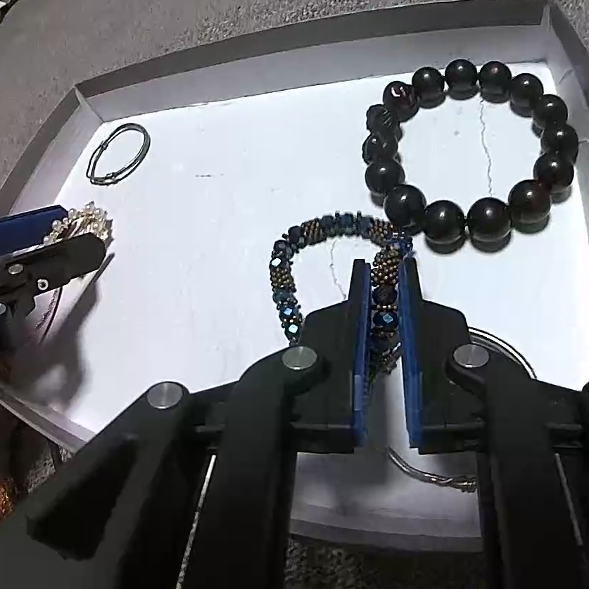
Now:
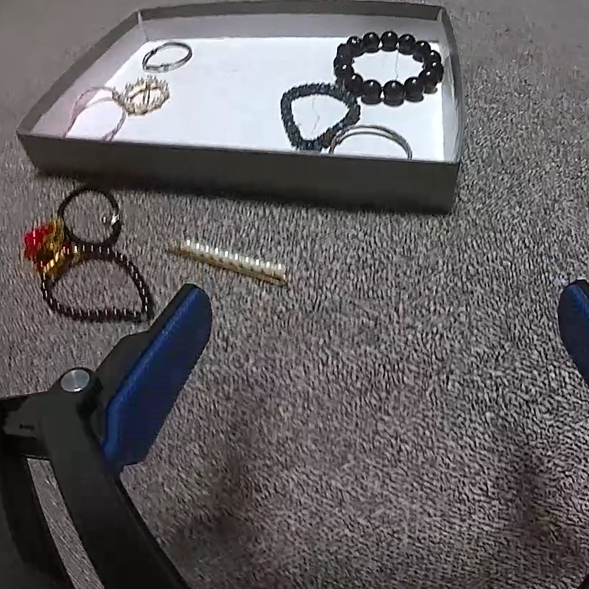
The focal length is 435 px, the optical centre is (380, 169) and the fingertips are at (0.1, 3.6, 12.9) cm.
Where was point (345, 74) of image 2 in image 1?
[388, 186]
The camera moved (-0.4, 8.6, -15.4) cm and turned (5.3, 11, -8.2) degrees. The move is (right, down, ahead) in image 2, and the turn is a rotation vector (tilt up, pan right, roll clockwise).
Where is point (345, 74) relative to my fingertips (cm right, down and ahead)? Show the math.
Same point in image 1: (388, 186)
Lens distortion: small
With the camera's turn undone = (388, 186) rotated by (-5.3, -11, 8.2) degrees = (298, 222)
Parallax in y = 222 - 74 = 148 px
Pixels from centre = 222 - 169 = 53 px
Depth = (focal length * move down - pixels from centre * move ahead) / parallax = (435 * 8.6 - 53 * (-15.4)) / 148 = (3741 - (-816.2)) / 148 = 4557.2 / 148 = 30.8 cm
Right of the camera ~ -2.5 cm
Down from the camera ~ -6.9 cm
From the fingertips = (right, down, depth) - fingertips = (-2.5, -6.9, 30.8) - (0.1, 3.6, 12.9) = (-2.6, -10.5, 17.9) cm
If I closed now, would that point be between the fingertips? no
